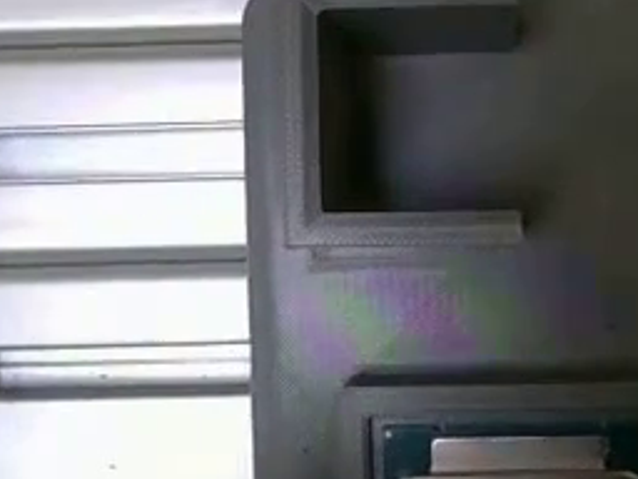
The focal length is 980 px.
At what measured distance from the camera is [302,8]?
13.5cm

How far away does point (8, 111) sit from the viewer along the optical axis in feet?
0.62

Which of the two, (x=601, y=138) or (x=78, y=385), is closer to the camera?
(x=601, y=138)

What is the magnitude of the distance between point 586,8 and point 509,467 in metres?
0.08

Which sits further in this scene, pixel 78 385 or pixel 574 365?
pixel 78 385

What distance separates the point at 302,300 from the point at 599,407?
0.05 m

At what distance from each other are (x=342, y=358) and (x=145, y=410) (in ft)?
0.13

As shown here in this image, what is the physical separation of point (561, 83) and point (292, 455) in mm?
79

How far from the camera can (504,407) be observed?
0.515ft

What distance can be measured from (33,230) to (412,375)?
75 mm

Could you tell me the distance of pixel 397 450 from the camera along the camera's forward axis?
0.523ft

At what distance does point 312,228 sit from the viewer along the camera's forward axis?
0.13 m

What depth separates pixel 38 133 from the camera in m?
0.19

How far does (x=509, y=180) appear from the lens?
16.7cm

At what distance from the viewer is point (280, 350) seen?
17.3 cm

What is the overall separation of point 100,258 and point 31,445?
0.04 m

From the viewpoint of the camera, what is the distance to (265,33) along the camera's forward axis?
0.17 meters

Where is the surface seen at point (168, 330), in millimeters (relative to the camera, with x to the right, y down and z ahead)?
(-27, 17, 184)

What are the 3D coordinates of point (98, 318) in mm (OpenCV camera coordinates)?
(-39, 14, 187)

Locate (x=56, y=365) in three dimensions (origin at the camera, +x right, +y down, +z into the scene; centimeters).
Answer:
(-4.8, 2.3, 19.0)

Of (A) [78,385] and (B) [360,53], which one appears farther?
(A) [78,385]
